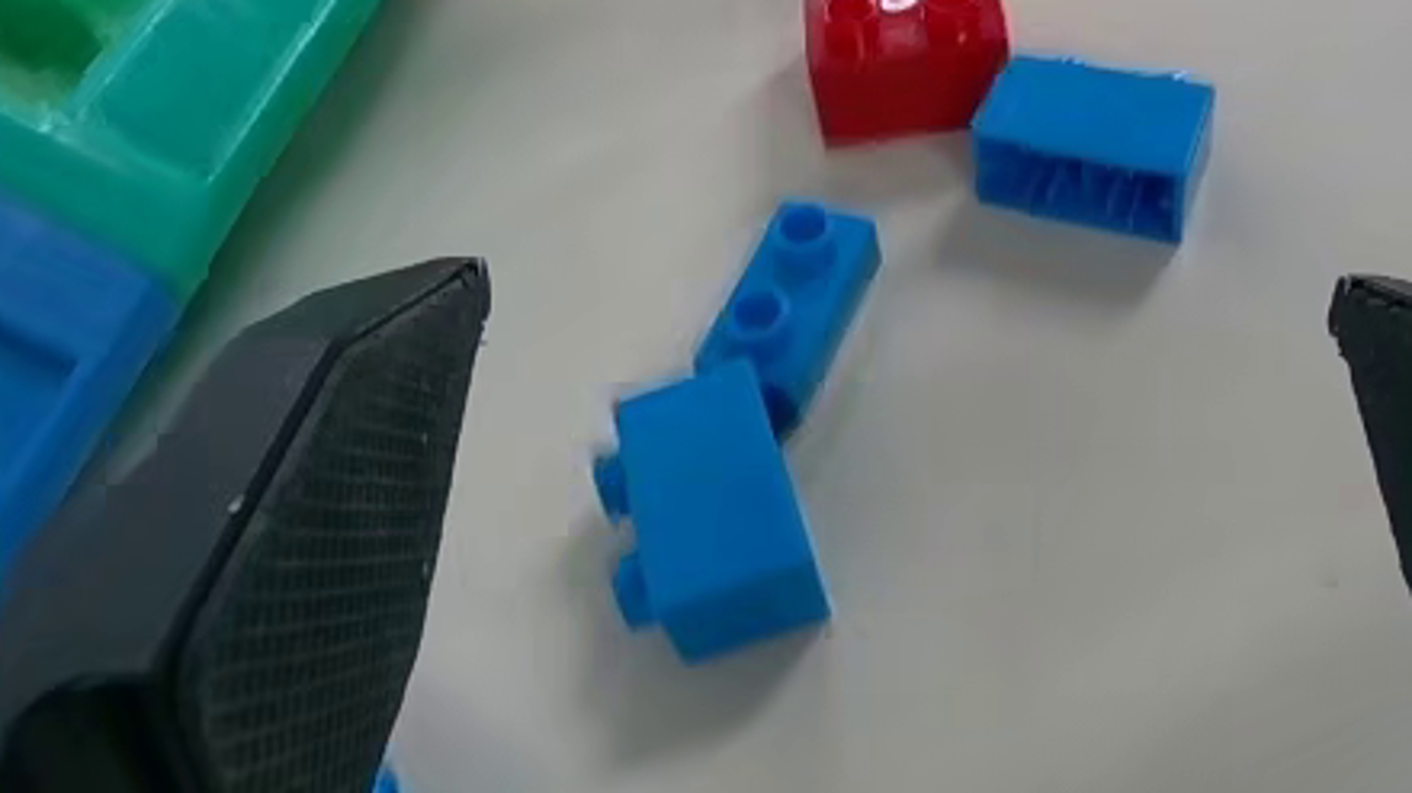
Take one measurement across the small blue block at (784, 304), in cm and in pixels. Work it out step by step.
Actual span ≈ 1.7 cm
Edge pixels: (740, 280), (841, 336)
Apparent span = sqrt((841 - 740)^2 + (336 - 280)^2) = 115 px
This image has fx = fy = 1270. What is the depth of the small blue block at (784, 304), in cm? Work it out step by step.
Depth = focal length * actual span / apparent span = 1270 * 1.7 / 115 = 18.8 cm
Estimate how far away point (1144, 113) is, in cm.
18.8
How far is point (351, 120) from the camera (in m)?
0.241
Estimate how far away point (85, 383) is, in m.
0.163
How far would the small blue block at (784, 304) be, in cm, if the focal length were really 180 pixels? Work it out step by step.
Depth = focal length * actual span / apparent span = 180 * 1.7 / 115 = 2.7 cm
